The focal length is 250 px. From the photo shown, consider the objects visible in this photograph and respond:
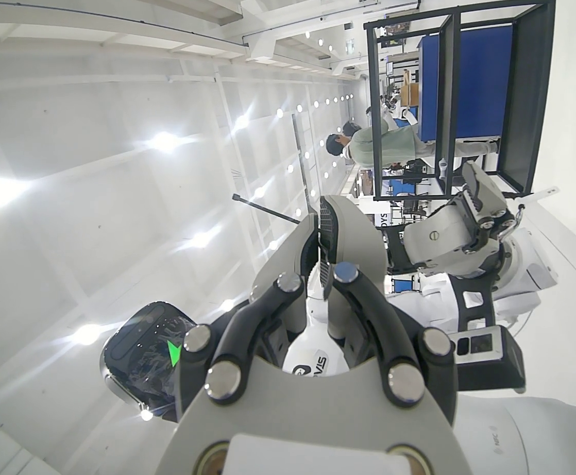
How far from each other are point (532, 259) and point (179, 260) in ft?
15.21

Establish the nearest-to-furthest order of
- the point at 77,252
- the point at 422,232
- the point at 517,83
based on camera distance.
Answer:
1. the point at 422,232
2. the point at 517,83
3. the point at 77,252

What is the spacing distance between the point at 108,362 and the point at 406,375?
0.54m

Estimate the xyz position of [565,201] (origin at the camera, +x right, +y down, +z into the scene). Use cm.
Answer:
(55.2, -6.7, 40.9)

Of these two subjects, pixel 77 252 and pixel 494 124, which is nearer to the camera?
pixel 494 124

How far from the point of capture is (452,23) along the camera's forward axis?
0.82m

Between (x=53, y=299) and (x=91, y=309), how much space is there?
1.585 ft

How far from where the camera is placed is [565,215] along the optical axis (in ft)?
1.35

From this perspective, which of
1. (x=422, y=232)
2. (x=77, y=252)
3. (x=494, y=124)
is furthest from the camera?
(x=77, y=252)

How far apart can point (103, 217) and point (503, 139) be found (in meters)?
4.48

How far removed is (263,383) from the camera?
0.07 metres

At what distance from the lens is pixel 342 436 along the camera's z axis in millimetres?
56

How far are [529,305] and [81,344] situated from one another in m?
4.76

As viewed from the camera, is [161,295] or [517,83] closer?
[517,83]

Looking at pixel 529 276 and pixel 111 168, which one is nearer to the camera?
pixel 529 276

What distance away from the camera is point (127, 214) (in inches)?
149.89

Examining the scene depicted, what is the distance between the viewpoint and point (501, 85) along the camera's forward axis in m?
1.08

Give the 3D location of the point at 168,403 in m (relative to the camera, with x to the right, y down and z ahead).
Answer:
(-0.200, 0.282, 0.448)

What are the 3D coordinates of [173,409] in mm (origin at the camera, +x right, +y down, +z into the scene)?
(-196, 299, 458)

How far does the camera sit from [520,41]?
895 millimetres

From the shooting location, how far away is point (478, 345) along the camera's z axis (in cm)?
17.6

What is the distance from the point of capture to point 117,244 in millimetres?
3776

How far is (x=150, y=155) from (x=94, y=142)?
731mm
